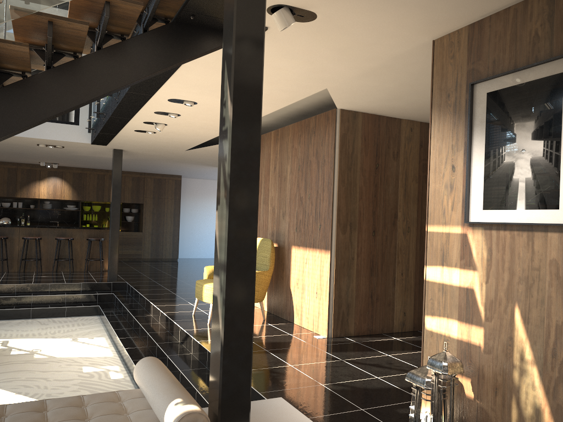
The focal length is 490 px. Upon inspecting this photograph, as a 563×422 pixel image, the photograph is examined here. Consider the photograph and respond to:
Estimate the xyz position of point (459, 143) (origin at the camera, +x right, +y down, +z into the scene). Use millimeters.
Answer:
(1195, -500, 3266)

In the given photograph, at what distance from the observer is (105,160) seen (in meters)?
12.1

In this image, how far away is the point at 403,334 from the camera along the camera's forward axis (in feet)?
19.7

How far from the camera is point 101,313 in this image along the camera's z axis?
8749 mm

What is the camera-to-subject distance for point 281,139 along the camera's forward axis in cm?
701

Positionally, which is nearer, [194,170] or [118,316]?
[118,316]

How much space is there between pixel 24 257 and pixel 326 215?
8.23 meters

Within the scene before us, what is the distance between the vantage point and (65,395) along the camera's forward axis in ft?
16.5

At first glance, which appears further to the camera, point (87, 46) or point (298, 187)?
point (298, 187)

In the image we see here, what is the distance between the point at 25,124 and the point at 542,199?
9.92 ft

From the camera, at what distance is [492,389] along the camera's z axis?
9.69 ft

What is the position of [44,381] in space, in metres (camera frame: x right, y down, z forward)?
(-2.65, 1.83, 5.44)

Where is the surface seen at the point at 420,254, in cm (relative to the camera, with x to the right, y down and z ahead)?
(180, 47, 628)

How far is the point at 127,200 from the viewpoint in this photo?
1472 cm

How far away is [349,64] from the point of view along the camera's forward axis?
4.12 meters

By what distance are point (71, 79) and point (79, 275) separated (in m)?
8.58

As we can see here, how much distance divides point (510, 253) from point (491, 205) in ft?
1.03

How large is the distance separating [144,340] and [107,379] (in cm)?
97

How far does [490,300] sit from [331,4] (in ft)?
6.81

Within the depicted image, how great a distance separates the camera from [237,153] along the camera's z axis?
2.52m

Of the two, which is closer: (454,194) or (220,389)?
(220,389)

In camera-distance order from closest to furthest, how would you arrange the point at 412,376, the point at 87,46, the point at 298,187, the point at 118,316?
1. the point at 412,376
2. the point at 87,46
3. the point at 298,187
4. the point at 118,316

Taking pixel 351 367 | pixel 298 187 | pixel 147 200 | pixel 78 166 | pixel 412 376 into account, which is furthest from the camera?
pixel 147 200
